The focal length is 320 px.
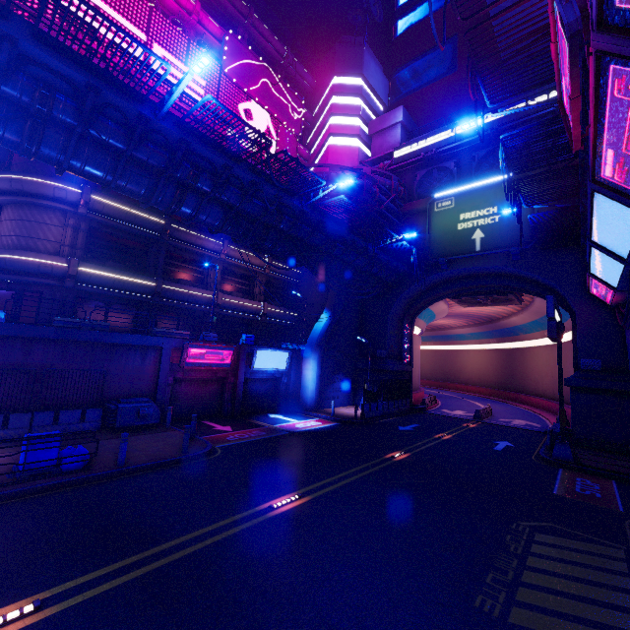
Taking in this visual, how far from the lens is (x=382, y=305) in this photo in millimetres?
29312

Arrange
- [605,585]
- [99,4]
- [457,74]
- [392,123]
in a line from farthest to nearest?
[457,74] > [392,123] > [99,4] > [605,585]

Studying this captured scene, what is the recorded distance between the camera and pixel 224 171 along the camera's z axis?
13.7 m

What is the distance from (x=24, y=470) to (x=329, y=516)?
8.79 meters

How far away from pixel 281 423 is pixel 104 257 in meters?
16.3

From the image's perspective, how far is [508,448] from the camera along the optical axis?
17.8m

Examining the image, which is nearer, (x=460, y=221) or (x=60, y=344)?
(x=60, y=344)

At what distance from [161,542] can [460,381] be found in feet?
197

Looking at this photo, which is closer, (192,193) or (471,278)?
(192,193)

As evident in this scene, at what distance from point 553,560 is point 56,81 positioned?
1918 cm

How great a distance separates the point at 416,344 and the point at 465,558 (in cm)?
3000

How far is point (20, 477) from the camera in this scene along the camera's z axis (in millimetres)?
9148

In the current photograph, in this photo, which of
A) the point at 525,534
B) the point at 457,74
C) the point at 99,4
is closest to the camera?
the point at 525,534

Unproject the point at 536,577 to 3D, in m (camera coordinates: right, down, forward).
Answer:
(4.73, 5.59, 6.71)

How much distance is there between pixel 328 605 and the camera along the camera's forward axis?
5.54 metres

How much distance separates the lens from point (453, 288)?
28.0 m

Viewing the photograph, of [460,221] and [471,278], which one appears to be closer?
[460,221]

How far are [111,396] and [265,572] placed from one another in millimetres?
13504

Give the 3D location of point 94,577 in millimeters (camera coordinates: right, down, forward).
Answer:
(-4089, 4854, 5828)

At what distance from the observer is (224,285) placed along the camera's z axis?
2850 cm

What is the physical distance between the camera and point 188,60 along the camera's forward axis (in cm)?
2433

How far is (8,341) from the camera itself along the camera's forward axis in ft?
43.3

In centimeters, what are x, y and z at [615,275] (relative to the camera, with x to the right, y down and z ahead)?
(1321, -175, 1384)
